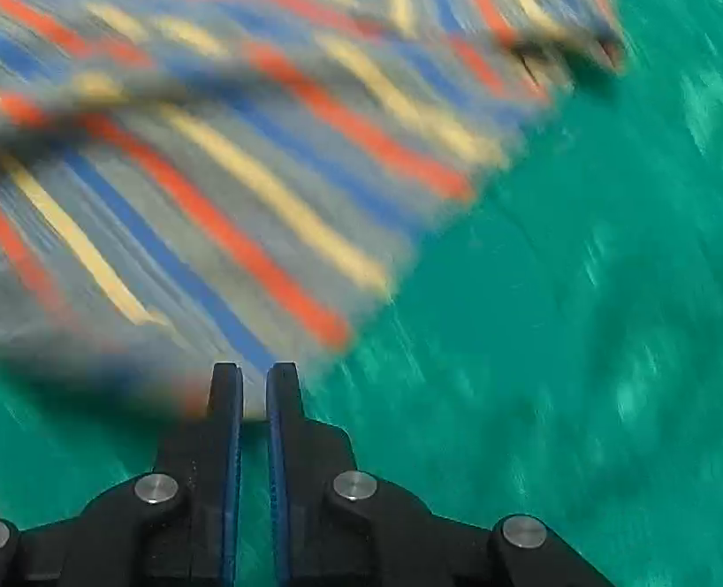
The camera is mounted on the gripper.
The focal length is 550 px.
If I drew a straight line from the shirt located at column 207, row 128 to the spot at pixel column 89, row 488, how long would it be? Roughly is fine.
0.16 m
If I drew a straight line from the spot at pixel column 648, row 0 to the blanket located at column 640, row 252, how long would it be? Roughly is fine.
0.22 m
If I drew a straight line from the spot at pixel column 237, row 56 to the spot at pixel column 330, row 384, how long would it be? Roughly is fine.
0.16 m
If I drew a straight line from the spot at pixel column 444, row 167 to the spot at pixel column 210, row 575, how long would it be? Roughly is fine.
0.20 m
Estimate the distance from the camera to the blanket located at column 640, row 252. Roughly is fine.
0.23 m
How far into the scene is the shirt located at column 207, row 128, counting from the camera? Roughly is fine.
0.23 m
